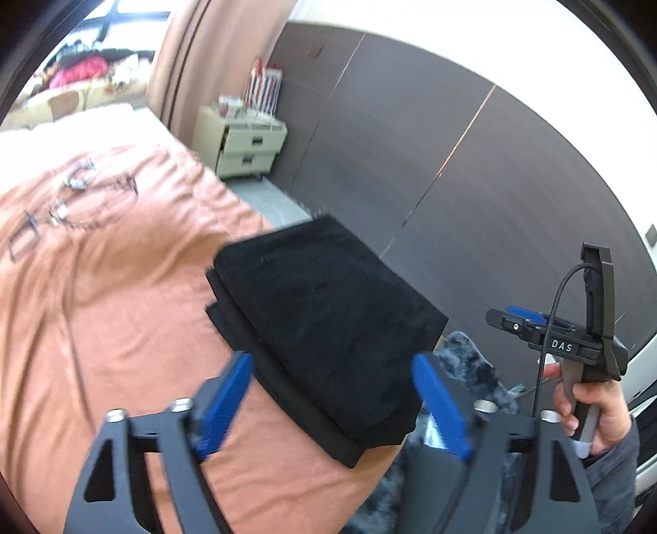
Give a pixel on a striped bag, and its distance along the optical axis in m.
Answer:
[265,86], 1.058 m

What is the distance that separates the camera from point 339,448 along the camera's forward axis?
0.243m

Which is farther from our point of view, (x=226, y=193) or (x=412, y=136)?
(x=412, y=136)

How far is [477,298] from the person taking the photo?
1.000 m

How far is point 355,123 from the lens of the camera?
3.335 ft

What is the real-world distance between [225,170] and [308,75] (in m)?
0.690

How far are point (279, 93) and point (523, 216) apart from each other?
1.416 metres

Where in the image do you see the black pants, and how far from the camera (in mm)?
(325, 333), 276 mm

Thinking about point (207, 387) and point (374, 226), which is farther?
point (374, 226)

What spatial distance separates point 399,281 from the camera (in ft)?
1.243

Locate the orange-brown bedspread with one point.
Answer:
(103, 296)

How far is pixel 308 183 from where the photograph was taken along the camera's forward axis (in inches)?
51.55

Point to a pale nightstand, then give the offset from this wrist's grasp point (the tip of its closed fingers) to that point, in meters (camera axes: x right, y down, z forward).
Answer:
(242, 144), offset (-0.421, -0.710, 0.919)

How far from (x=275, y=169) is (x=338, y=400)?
1.450 meters

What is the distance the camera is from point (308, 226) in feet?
1.258

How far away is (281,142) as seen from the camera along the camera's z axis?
1.221 metres

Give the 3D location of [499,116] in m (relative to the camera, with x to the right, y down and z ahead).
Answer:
(0.655, -0.645, 0.650)

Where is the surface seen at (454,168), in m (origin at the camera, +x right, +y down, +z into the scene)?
(0.506, -0.464, 0.857)

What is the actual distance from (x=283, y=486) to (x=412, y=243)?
1070 millimetres

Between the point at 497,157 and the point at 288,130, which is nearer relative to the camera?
the point at 497,157

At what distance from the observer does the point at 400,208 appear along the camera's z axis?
1.074 metres
